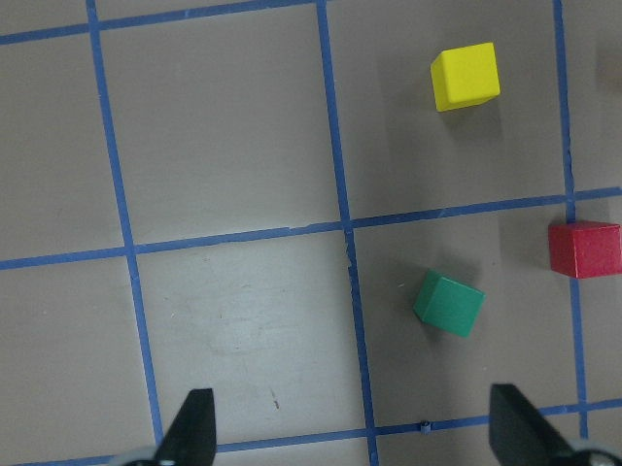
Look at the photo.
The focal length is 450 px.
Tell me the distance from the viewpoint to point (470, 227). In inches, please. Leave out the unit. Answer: 19.3
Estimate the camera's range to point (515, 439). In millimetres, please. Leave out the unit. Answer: 127
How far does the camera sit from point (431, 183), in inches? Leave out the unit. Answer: 19.1
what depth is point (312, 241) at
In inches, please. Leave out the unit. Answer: 19.4
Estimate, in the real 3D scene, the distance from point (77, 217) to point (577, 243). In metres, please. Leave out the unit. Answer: 0.523
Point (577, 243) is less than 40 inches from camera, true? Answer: Yes
